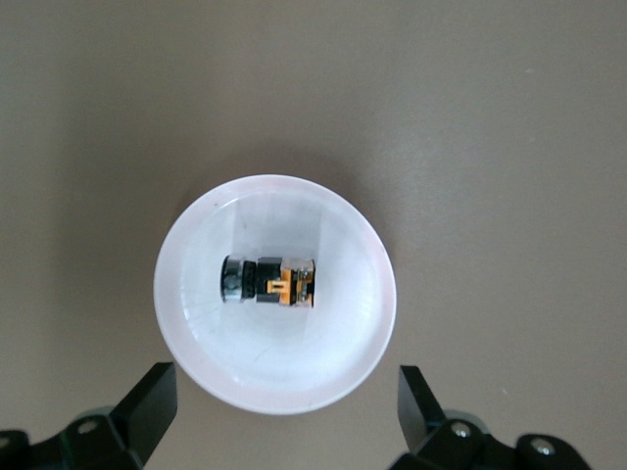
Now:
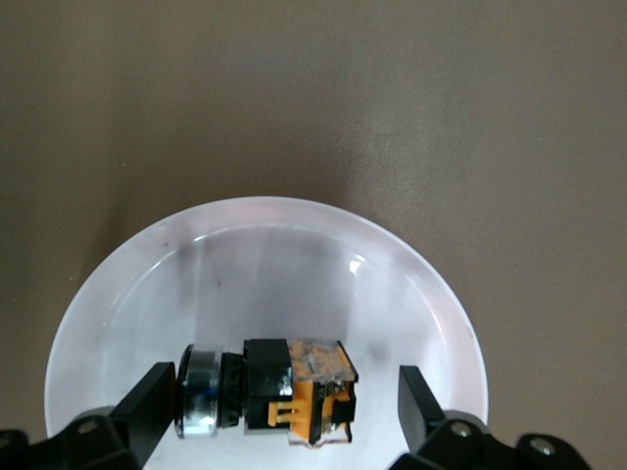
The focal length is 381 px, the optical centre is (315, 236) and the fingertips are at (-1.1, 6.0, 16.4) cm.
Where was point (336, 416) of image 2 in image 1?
[304, 291]
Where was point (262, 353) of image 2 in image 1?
[266, 261]
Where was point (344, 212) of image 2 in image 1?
[315, 184]
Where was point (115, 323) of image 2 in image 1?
[188, 250]
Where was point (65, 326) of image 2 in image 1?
[162, 252]
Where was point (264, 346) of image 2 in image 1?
[268, 259]
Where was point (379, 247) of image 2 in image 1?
[334, 204]
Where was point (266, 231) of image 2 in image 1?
[271, 196]
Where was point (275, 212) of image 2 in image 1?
[275, 184]
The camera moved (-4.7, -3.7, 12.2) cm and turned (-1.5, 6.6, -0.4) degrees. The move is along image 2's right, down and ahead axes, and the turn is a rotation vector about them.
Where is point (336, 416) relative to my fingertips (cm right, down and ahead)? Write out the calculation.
Same point in image 1: (304, 291)
Lens distortion: small
Without the rotation = (304, 291) rotated by (1.5, -6.6, 0.4) degrees = (259, 281)
Parallax in y = 281 − 416 = -135 px
Pixels from centre = 281 − 236 = 45 px
Depth = (focal length × move down − pixels from centre × move ahead) / parallax = (381 × (-3.7) − 45 × 12.2) / (-135) = (-1409.7 − 549) / (-135) = -1958.7 / (-135) = 14.5 cm
Right of the camera = (x − centre x) × depth / focal length = (336 − 315) × 14.5 / 381 = 0.8 cm
Down from the camera = (y − centre y) × depth / focal length = (416 − 236) × 14.5 / 381 = 6.9 cm
Offset = (right, down, depth) − fingertips = (0.8, 6.9, 14.5) − (-1.1, 6.0, 16.4) = (1.9, 0.9, -1.9) cm
Between the fingers? yes
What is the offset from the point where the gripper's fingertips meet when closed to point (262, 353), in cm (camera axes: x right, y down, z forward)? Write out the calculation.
Same point in image 1: (266, 261)
Lens distortion: small
Without the rotation = (266, 261) rotated by (1.5, -6.6, 0.4) degrees = (220, 251)
Parallax in y = 251 − 353 = -102 px
Pixels from centre = 251 − 236 = 15 px
Depth = (focal length × move down − pixels from centre × move ahead) / parallax = (381 × (-3.7) − 15 × 12.2) / (-102) = (-1409.7 − 183) / (-102) = -1592.7 / (-102) = 15.6 cm
Right of the camera = (x − centre x) × depth / focal length = (262 − 315) × 15.6 / 381 = -2.2 cm
Down from the camera = (y − centre y) × depth / focal length = (353 − 236) × 15.6 / 381 = 4.8 cm
Offset = (right, down, depth) − fingertips = (-2.2, 4.8, 15.6) − (-1.1, 6.0, 16.4) = (-1.1, -1.2, -0.8) cm
Between the fingers? maybe
